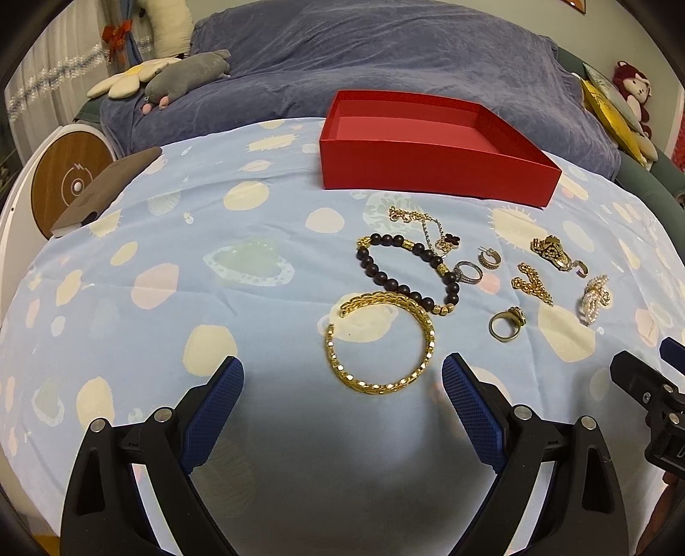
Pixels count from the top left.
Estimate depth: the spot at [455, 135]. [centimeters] 33 centimeters
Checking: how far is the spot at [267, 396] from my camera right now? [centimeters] 12 centimeters
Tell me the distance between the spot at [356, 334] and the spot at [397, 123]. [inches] 14 inches
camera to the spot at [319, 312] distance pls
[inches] 6 inches
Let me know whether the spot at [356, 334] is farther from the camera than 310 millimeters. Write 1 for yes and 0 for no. 0
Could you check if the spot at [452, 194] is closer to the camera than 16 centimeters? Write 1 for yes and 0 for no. 0
